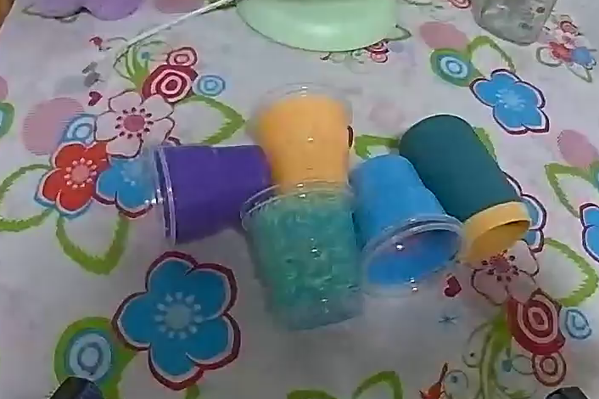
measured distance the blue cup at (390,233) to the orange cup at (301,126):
102 mm
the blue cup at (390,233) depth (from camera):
315 mm
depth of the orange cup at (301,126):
357 mm
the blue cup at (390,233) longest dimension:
99 mm
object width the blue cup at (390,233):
59 mm
